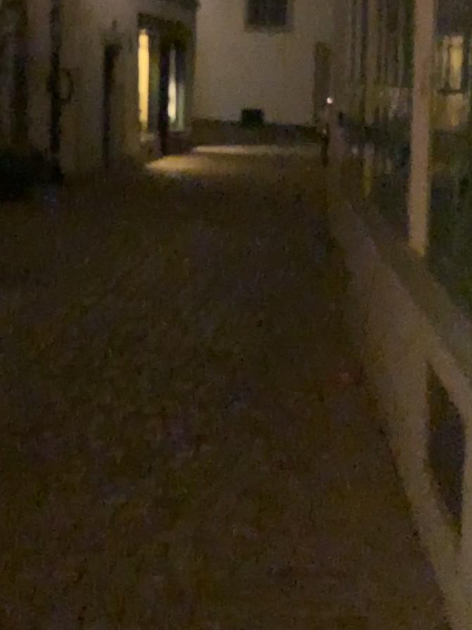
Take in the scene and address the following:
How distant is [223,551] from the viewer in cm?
362

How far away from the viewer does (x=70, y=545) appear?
367 cm

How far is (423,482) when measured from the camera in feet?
11.7

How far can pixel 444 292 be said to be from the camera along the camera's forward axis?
3.22m

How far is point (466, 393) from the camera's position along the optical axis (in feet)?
9.86

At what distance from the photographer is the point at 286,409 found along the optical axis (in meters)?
5.06
